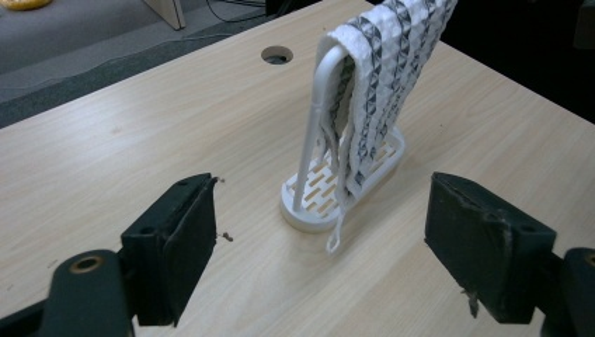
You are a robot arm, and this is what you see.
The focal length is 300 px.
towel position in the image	382,77
